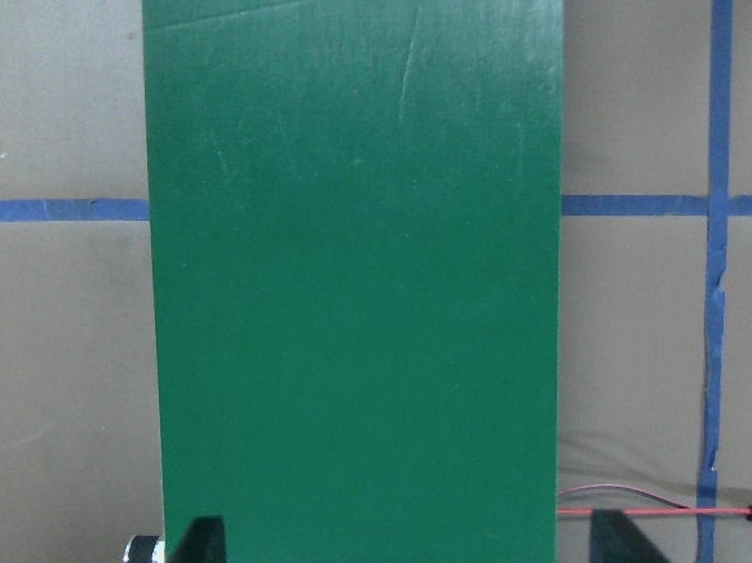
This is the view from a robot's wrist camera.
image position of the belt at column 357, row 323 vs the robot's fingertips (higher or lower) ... Higher
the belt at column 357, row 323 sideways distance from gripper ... Left by 1.3 cm
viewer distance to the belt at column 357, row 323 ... 22.1 cm
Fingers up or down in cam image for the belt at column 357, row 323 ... Up
